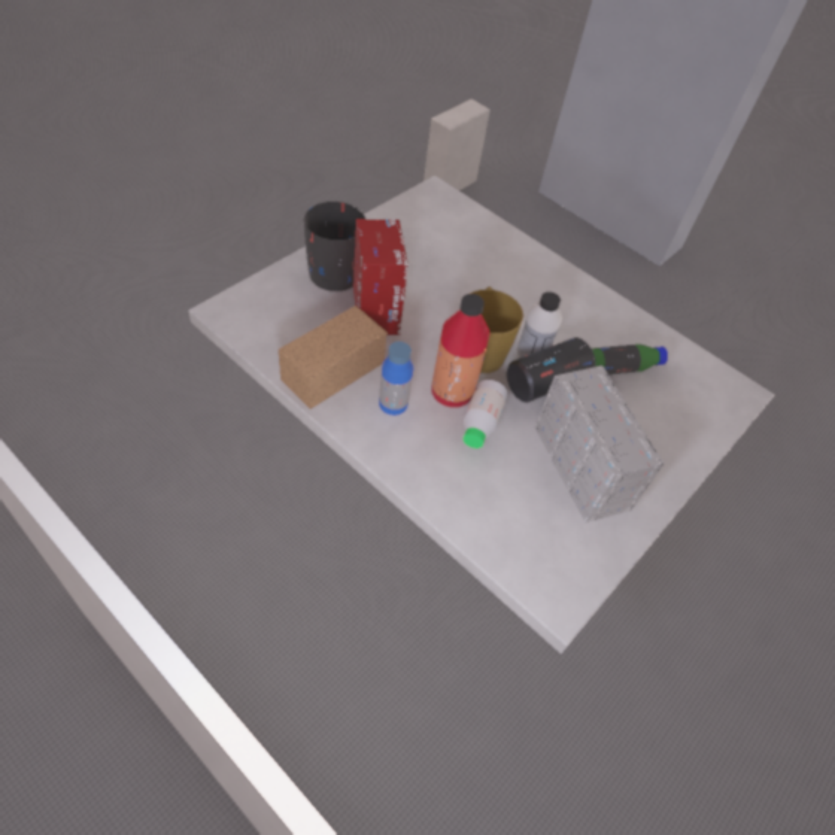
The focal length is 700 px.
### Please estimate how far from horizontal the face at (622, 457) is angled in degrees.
0

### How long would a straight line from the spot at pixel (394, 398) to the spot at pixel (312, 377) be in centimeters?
12

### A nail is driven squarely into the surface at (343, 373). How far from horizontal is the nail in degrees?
0

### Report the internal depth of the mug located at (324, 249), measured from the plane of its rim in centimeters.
10

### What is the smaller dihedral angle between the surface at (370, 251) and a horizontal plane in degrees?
1

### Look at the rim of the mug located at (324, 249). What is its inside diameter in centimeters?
9

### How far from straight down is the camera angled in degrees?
37

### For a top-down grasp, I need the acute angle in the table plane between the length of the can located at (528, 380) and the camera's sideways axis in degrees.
30

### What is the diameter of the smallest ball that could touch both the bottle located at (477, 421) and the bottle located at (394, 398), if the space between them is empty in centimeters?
8

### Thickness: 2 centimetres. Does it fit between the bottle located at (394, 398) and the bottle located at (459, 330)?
yep

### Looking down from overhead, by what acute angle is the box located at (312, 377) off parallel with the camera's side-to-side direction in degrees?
44

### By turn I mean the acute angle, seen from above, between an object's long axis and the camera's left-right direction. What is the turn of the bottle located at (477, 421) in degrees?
71

